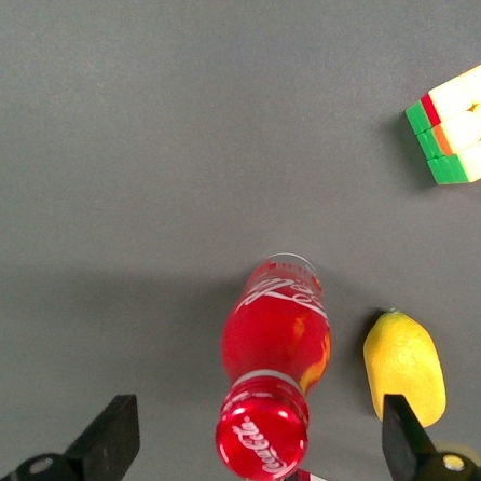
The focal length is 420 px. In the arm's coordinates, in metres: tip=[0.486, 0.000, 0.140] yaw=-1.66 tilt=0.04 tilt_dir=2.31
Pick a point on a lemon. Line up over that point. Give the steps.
Lemon: pixel (406, 366)
Where the gripper would land: (256, 402)
Offset right in the picture ~ 0.084 m
Offset up in the picture ~ -0.033 m (measured in the arm's xy plane; from this camera angle, the point appears above the landing spot)
Picture right, in the arm's axes = (cos(yaw), sin(yaw)) = (cos(-1.66), sin(-1.66)) = (-0.089, -0.996)
Picture up, in the arm's axes = (-sin(yaw), cos(yaw)) = (0.996, -0.089)
Move = offset right * picture right + offset up * picture up = 0.084 * (-0.089, -0.996) + (-0.033) * (0.996, -0.089) = (-0.040, -0.081) m
Target = tip + move = (0.486, 0.000) + (-0.040, -0.081) = (0.446, -0.081) m
Distance to move = sqrt((-0.040)**2 + (-0.081)**2) = 0.090 m
Already lined up (within 0.02 m)? 0.090 >= 0.02, so no
